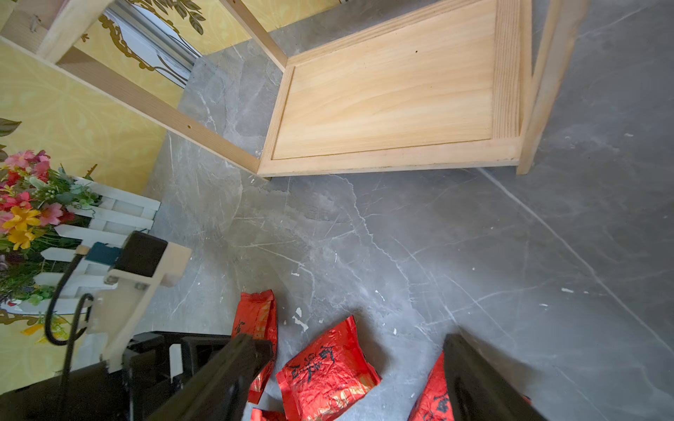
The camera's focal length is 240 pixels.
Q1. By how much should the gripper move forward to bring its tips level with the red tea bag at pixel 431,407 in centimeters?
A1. approx. 2.9 centimeters

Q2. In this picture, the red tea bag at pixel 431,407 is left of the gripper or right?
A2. right

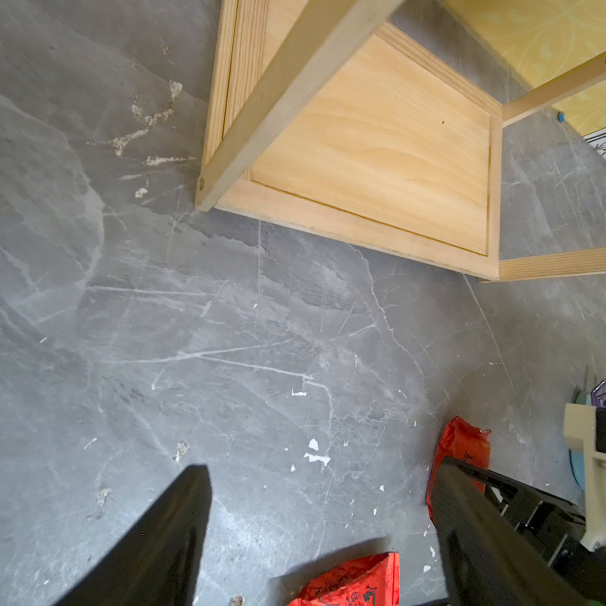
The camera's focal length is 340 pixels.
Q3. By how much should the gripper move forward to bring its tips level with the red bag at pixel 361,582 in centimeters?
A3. approx. 7.1 centimeters

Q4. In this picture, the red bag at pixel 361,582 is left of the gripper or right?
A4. right

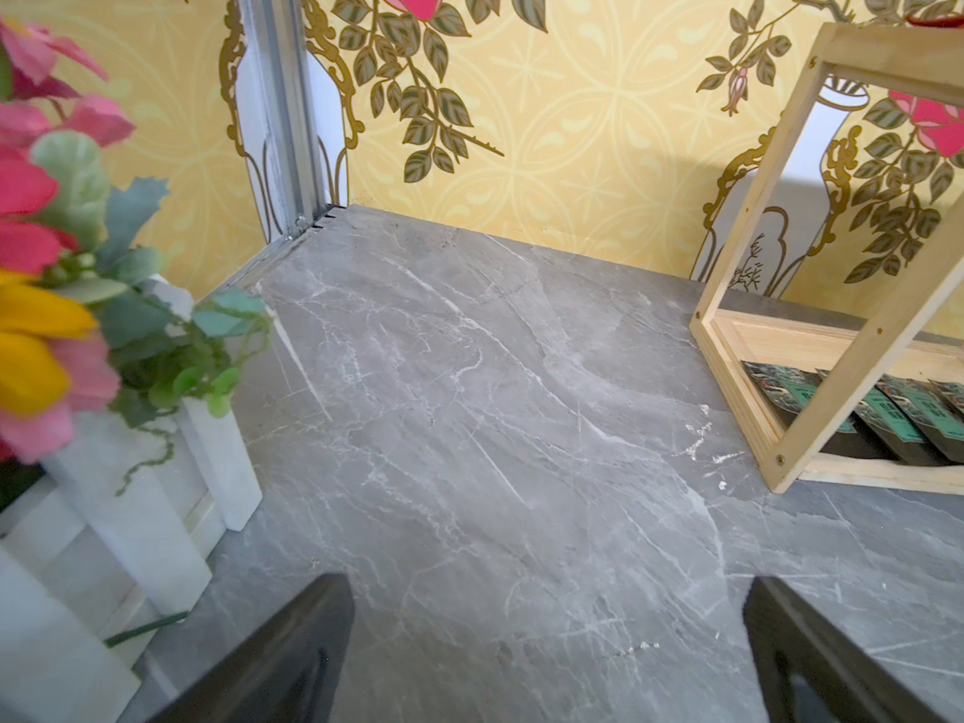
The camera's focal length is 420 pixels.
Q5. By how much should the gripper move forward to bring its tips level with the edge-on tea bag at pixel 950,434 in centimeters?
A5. approx. 19.4 centimeters

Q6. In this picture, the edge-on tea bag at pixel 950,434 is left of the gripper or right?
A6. right

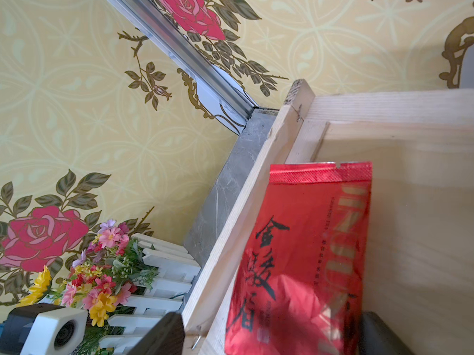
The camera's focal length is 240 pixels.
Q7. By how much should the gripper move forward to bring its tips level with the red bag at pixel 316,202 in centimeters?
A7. approx. 2.8 centimeters

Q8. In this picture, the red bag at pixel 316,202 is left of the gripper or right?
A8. right

